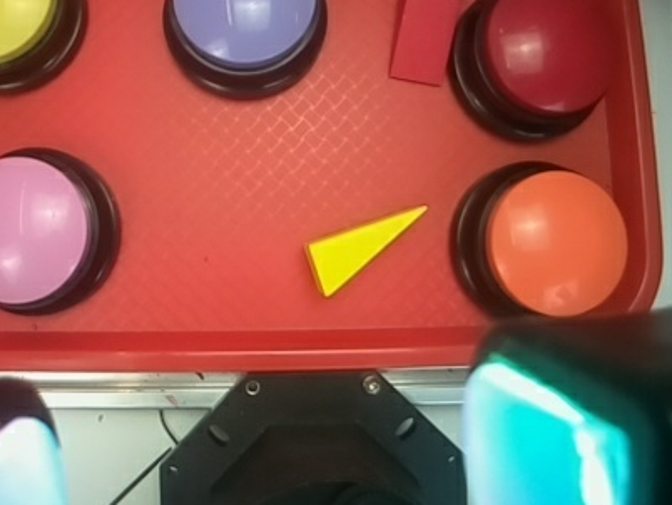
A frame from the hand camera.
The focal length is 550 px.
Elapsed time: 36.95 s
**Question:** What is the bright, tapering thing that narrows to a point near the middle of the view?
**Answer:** A yellow wedge-shaped block

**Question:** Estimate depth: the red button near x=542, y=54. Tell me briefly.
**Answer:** Estimated at 27.5 centimeters.

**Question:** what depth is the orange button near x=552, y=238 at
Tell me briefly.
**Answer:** It's 27.4 centimeters away.

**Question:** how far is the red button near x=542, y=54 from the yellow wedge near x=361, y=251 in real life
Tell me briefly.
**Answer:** The distance is about 13.3 centimeters.

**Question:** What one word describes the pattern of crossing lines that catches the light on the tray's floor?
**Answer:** Crosshatch

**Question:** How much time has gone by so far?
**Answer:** 36.95 seconds

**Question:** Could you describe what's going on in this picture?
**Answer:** A red tray holds several round, domed buttons in different colours, each on a black base, along with a yellow wedge and a flat red piece. Dark gripper parts show along the bottom edge, with a glossy teal surface at the lower right.

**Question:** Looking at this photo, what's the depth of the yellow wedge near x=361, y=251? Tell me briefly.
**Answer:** Depth: 26.7 centimeters.

